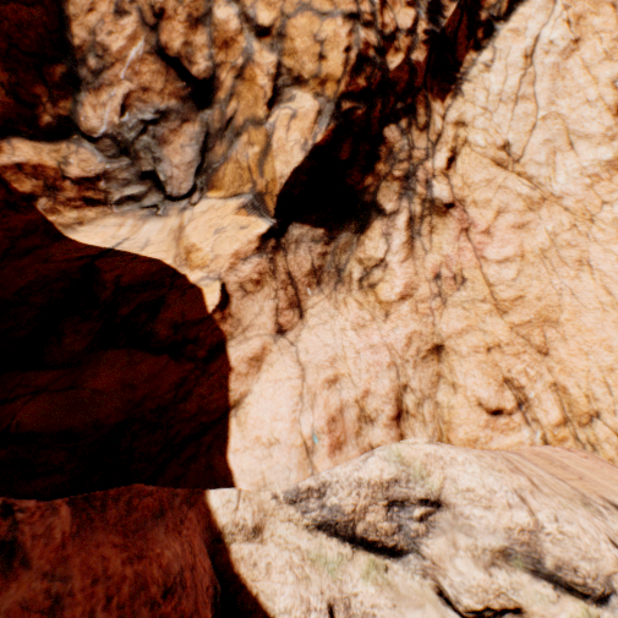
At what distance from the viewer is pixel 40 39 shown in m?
11.5

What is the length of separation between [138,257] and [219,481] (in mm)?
6135

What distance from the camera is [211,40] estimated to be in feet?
36.3

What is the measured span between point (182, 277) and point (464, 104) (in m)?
10.4

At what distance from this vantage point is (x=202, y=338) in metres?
8.50

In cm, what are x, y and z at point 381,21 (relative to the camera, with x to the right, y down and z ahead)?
(198, -792, 1011)

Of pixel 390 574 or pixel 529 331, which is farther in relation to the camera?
pixel 529 331

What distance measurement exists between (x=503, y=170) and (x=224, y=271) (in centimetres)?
950

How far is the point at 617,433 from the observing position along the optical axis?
10.4 metres

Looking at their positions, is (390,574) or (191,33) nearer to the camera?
(390,574)

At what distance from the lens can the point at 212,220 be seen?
10.9 metres

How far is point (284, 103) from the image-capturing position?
1056 cm

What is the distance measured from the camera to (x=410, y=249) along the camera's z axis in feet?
37.3

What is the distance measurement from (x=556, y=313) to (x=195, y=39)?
13.4 meters

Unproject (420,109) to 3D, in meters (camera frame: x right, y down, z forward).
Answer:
(3.34, -5.99, 11.16)

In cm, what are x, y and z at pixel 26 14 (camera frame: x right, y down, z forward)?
(-827, -867, 1120)

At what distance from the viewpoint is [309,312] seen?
10.9 m

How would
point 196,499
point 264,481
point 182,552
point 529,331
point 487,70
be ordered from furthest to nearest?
point 487,70
point 529,331
point 264,481
point 196,499
point 182,552

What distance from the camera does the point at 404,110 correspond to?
10.9 m

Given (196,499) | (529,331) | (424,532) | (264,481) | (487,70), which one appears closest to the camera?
(196,499)

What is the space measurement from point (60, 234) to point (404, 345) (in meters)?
9.89

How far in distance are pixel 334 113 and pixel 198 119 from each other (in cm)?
452

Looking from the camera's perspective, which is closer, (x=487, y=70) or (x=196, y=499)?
(x=196, y=499)
